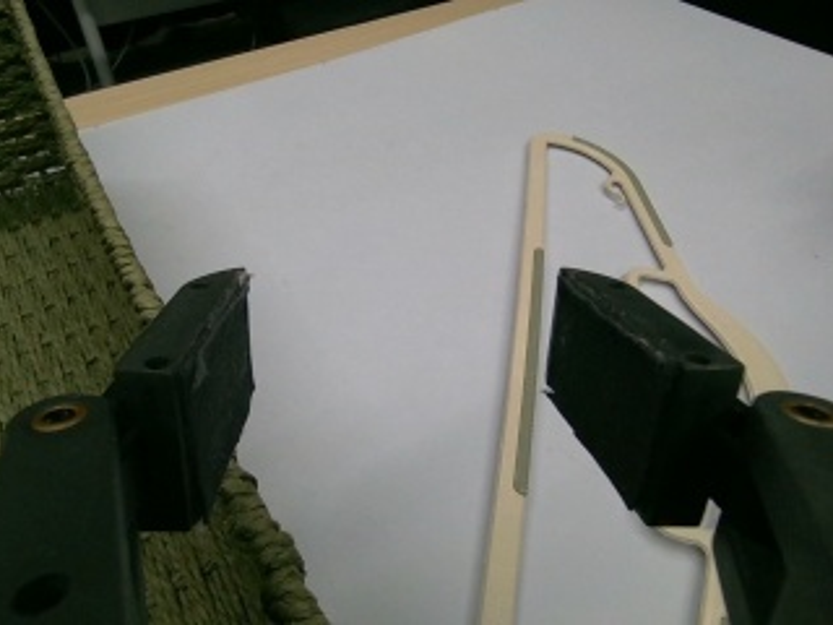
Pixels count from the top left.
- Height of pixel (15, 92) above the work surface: 6.4 cm
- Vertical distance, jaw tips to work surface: 13.9 cm
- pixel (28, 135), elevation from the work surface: 3.7 cm
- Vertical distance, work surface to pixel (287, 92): 0.0 cm
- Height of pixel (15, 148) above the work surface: 3.1 cm
